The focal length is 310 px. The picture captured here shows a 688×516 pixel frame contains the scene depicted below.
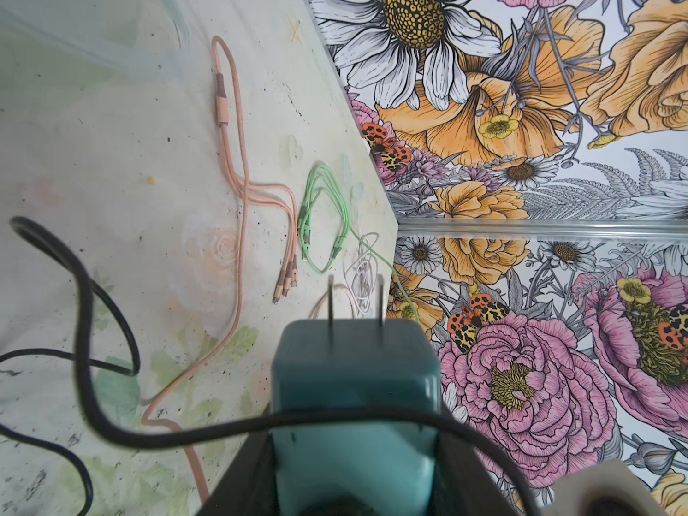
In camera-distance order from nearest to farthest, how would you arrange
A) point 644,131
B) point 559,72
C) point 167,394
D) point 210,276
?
1. point 167,394
2. point 210,276
3. point 559,72
4. point 644,131

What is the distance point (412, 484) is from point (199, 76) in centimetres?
29.7

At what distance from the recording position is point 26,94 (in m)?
0.164

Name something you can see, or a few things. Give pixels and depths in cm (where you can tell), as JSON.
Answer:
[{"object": "black cable", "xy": [81, 310]}, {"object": "plug", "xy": [355, 382], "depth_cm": 7.2}]

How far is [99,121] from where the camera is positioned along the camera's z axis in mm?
194

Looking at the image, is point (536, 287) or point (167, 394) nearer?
point (167, 394)

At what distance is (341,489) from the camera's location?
8.0cm

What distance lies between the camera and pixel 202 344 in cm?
27.8

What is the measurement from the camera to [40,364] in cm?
17.9

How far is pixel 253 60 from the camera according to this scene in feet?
1.028

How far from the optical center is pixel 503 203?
0.764 m

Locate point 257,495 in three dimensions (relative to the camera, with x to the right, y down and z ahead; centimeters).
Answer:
(-1.8, 4.7, 6.9)

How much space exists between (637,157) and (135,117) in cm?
77.4

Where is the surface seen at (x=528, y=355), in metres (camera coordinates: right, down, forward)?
(0.434, 0.213, 0.726)

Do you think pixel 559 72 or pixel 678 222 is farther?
pixel 678 222

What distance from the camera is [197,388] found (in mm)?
278

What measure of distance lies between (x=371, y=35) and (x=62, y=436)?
1.744 ft

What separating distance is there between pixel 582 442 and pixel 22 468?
2.765 ft
